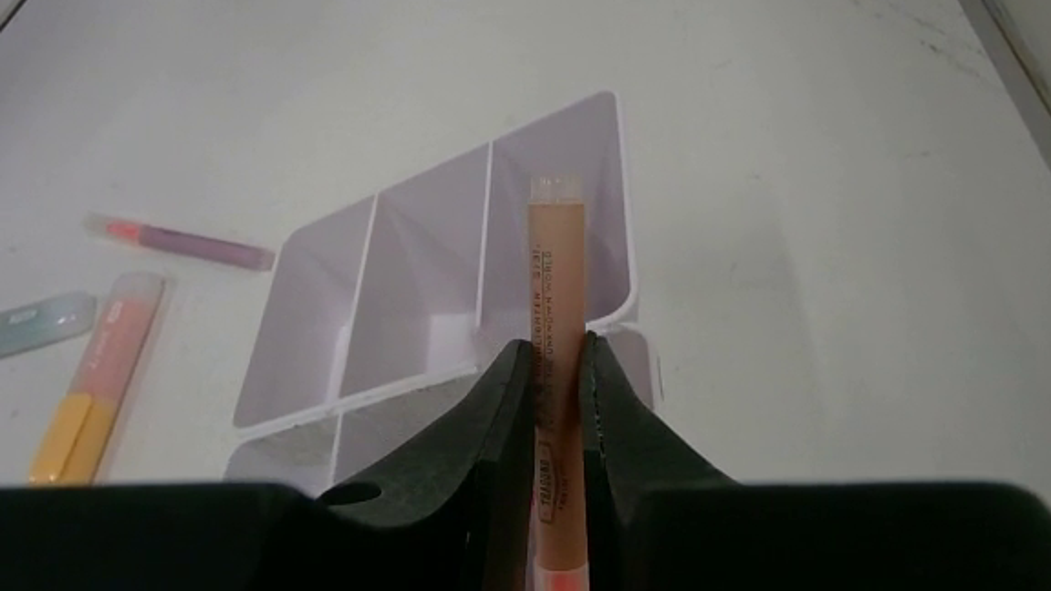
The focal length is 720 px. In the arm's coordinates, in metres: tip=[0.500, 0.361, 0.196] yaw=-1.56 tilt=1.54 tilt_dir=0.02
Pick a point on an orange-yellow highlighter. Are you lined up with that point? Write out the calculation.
Orange-yellow highlighter: at (66, 458)
Spot straight below the gripper: (562, 355)
Offset right in the image: about -0.224 m
Offset up in the image: about 0.048 m (measured in the arm's xy plane; from this camera angle, the point appears below the landing spot)
Image right, in the arm's axes = (cos(yaw), sin(yaw)) = (cos(-1.56), sin(-1.56)) = (0.011, -1.000)
Image up, in the arm's axes = (-sin(yaw), cos(yaw)) = (1.000, 0.011)
Move = offset right * image right + offset up * image up = -0.224 * (0.011, -1.000) + 0.048 * (1.000, 0.011) = (0.046, 0.225) m
Target = tip + move = (0.500, 0.361) + (0.046, 0.225) = (0.546, 0.586) m
Distance to move = sqrt(0.046^2 + 0.225^2) = 0.230 m
Lined up (within 0.02 m)? 0.230 >= 0.02, so no
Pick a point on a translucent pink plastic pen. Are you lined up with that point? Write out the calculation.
Translucent pink plastic pen: at (152, 238)
Spot straight below the gripper: (562, 355)
Offset right in the image: about -0.239 m
Offset up in the image: about 0.180 m
Image right, in the arm's axes = (cos(yaw), sin(yaw)) = (cos(-1.56), sin(-1.56)) = (0.011, -1.000)
Image up, in the arm's axes = (-sin(yaw), cos(yaw)) = (1.000, 0.011)
Move = offset right * image right + offset up * image up = -0.239 * (0.011, -1.000) + 0.180 * (1.000, 0.011) = (0.177, 0.241) m
Target = tip + move = (0.500, 0.361) + (0.177, 0.241) = (0.677, 0.602) m
Distance to move = sqrt(0.177^2 + 0.241^2) = 0.299 m
Lined up (within 0.02 m)? 0.299 >= 0.02, so no
